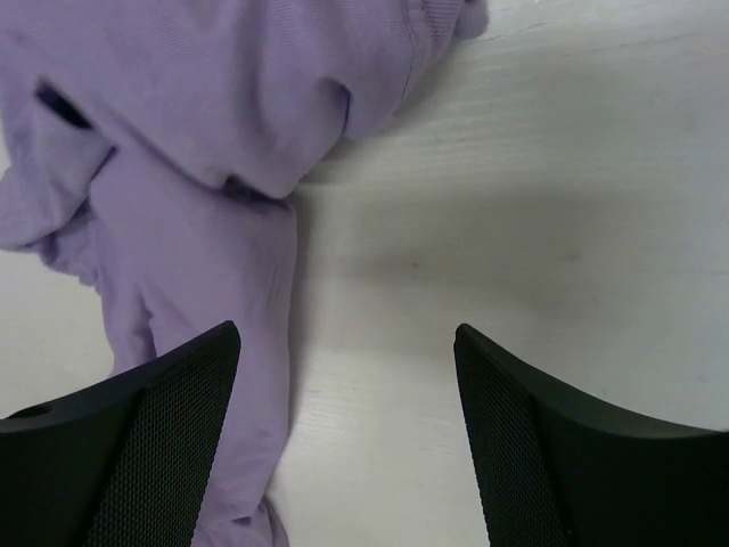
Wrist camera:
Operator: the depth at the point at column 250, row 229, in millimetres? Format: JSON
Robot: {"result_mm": 192}
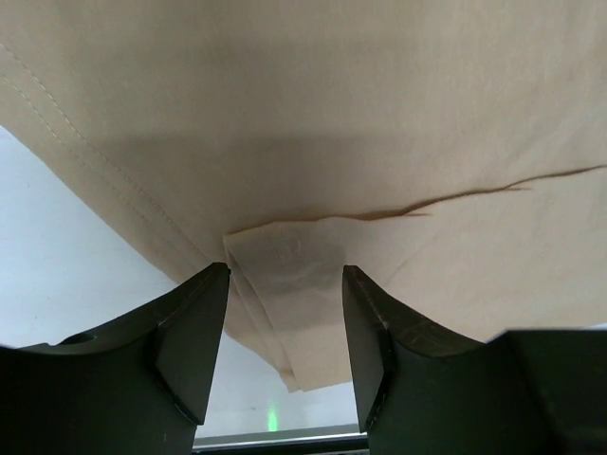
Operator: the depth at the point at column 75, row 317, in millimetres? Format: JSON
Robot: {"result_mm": 180}
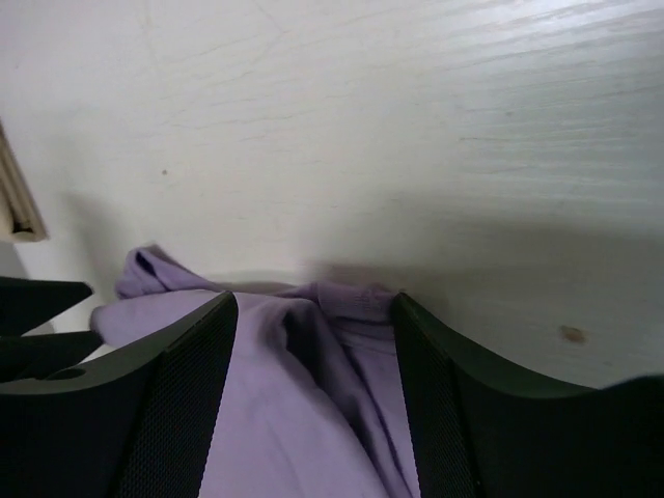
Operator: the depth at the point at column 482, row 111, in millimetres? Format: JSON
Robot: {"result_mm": 106}
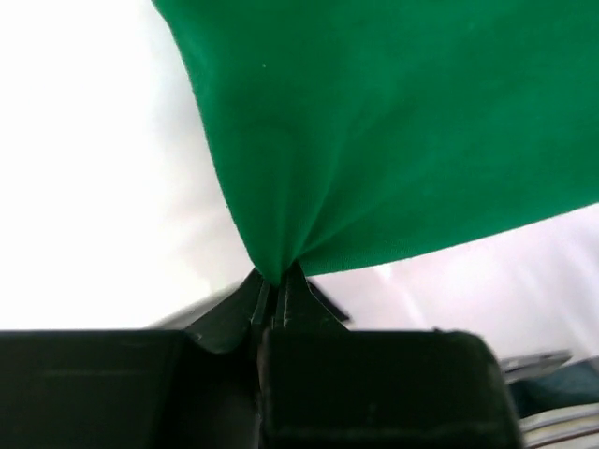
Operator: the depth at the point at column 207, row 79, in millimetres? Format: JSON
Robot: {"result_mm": 158}
